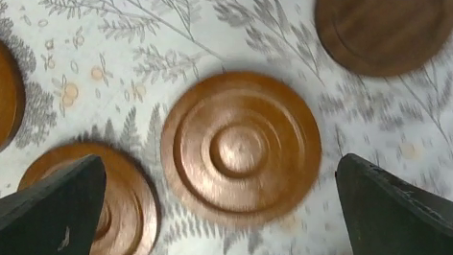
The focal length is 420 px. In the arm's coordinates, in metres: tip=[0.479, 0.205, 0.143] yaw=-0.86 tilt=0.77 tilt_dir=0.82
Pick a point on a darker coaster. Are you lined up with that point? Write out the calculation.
Darker coaster: pixel (240, 129)
Where the gripper would land if lowered straight down: (244, 118)
Offset right in the image ≈ -0.003 m
Offset up in the image ≈ -0.008 m
Image right, in the arm's axes = (cos(yaw), sin(yaw)) = (cos(-0.86), sin(-0.86)) = (0.652, -0.758)
Image up, in the arm's axes = (-sin(yaw), cos(yaw)) = (0.758, 0.652)
Move = offset right × image right + offset up × image up = -0.003 × (0.652, -0.758) + (-0.008) × (0.758, 0.652) = (-0.008, -0.003) m
Target = tip + move = (0.479, 0.205) + (-0.008, -0.003) = (0.471, 0.202) m
Distance to move = √((-0.008)² + (-0.003)²) = 0.009 m
Lined up (within 0.02 m)? 0.009 < 0.02, so yes
